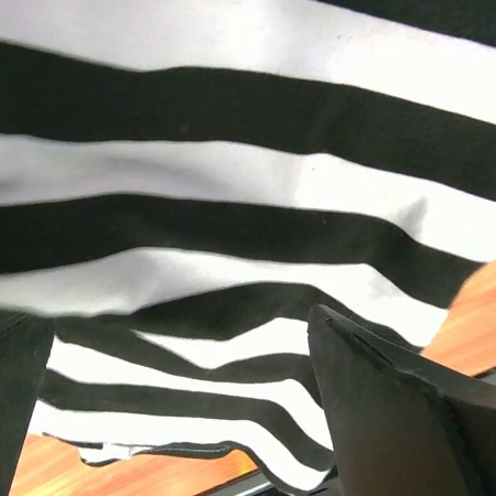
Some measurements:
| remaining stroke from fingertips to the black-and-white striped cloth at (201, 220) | 14mm |
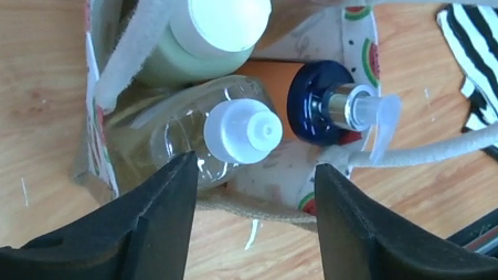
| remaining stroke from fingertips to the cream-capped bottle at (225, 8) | 101mm |
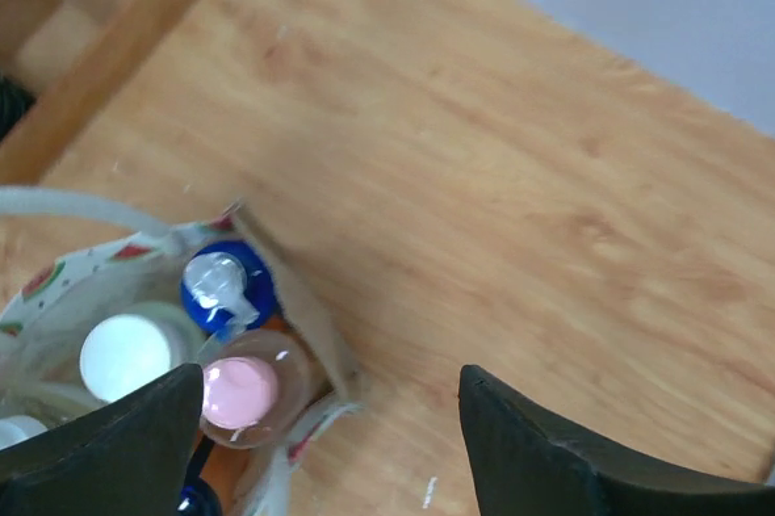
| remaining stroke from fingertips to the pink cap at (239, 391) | 32mm |
